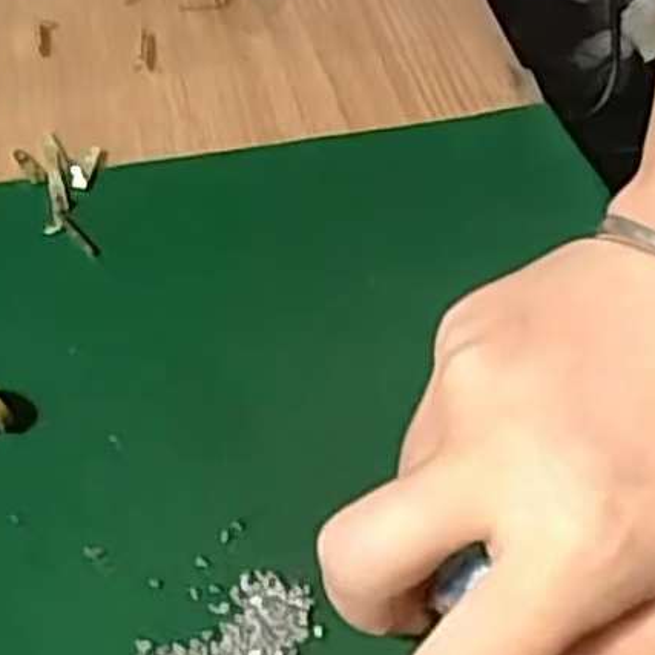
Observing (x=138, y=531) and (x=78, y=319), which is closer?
(x=138, y=531)

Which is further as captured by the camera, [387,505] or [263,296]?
[263,296]

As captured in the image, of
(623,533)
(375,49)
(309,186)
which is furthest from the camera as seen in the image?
(375,49)

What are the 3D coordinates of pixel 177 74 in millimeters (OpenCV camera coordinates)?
(-52, -89, 364)

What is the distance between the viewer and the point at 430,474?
0.222m

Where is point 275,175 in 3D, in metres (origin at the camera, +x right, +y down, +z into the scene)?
(-0.016, -0.048, 0.336)

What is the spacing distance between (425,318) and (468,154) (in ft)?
0.232

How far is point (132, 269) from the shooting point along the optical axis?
0.313 metres

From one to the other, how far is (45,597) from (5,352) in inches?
2.88

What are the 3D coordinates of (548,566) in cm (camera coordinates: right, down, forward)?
(3.9, 4.3, 20.9)

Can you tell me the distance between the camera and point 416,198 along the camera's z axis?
33.1 cm

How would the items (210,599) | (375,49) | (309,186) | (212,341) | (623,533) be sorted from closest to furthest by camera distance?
(623,533), (210,599), (212,341), (309,186), (375,49)

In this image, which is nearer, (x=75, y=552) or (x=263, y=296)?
(x=75, y=552)

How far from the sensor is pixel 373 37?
380mm

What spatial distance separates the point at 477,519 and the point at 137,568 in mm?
90

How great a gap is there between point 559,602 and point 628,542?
17 mm

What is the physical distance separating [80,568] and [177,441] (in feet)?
0.130

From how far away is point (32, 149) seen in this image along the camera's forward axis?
0.340 metres

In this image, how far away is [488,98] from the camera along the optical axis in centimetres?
36.1

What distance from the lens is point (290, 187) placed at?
33.3cm

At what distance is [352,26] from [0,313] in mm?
168

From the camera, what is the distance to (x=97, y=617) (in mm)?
257

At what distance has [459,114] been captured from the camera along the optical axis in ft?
1.183
